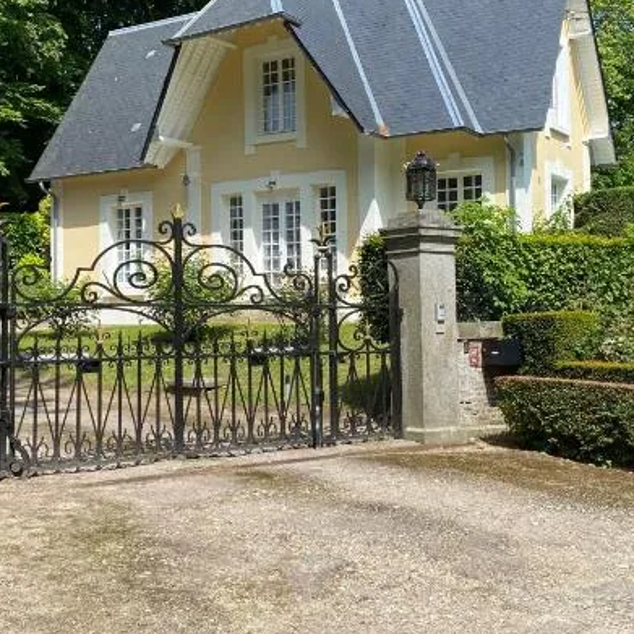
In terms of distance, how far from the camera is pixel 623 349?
9262mm

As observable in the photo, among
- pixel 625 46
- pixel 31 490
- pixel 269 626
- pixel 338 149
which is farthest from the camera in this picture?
pixel 625 46

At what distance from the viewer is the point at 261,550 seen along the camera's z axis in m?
5.33

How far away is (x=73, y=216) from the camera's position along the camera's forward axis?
74.6 ft

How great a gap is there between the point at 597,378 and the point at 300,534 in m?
4.14

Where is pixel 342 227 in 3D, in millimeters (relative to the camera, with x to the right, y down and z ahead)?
(518, -1782, 18375)

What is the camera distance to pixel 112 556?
204 inches

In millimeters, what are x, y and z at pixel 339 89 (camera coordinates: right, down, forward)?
(426, -4261, 17164)

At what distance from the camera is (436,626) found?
4.21 m

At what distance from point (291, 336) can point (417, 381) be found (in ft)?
5.16

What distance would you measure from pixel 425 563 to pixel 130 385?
28.0ft

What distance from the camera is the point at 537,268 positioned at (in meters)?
11.5

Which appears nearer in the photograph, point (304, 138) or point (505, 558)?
point (505, 558)

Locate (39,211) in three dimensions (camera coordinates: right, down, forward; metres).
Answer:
(-7.91, -3.01, 26.26)

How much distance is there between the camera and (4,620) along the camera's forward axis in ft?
14.0

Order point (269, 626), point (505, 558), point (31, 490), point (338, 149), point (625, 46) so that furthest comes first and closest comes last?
point (625, 46), point (338, 149), point (31, 490), point (505, 558), point (269, 626)

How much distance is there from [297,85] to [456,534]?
14.4m

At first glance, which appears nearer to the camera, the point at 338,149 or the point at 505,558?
the point at 505,558

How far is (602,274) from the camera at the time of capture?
39.7 ft

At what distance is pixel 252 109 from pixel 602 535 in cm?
1526

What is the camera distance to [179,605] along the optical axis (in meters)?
4.44

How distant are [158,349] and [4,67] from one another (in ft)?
75.1

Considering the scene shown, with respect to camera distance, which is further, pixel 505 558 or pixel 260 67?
pixel 260 67
